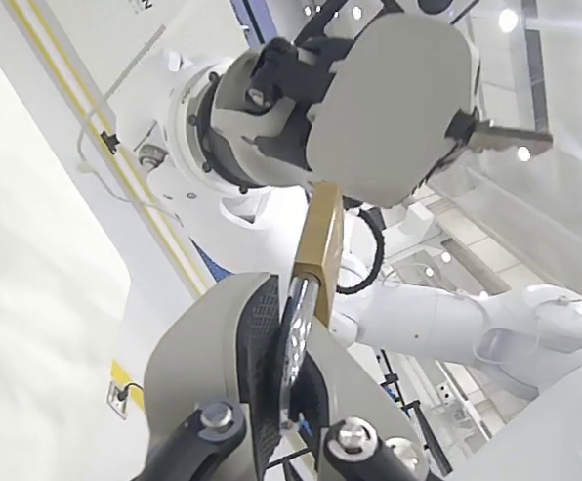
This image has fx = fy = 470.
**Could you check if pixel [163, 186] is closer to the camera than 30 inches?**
Yes

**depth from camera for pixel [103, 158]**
Roughly 117 inches

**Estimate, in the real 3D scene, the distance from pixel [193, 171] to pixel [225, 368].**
Roughly 8 inches

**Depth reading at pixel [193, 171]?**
Roughly 11 inches

